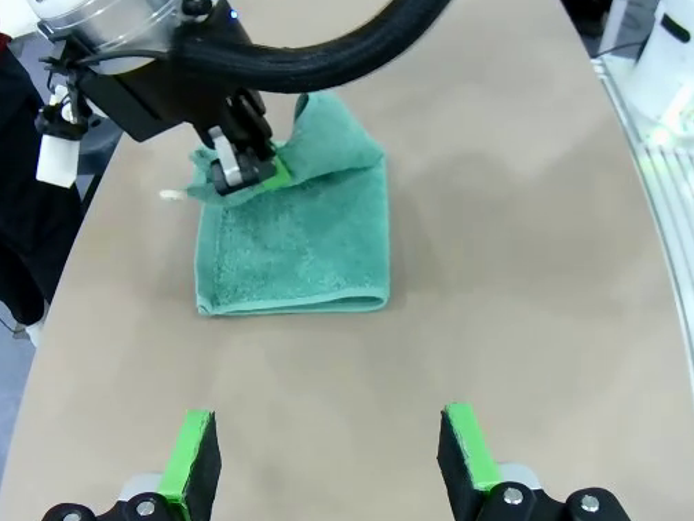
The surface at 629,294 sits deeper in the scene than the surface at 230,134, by 0.123 m.
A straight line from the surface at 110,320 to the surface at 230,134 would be 0.239 m long.
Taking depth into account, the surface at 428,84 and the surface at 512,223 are 0.217 m apart.
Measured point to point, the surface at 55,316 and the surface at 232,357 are 0.192 m apart.
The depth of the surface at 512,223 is 0.452 m.
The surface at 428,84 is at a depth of 0.568 m.
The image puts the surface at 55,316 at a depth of 0.426 m.
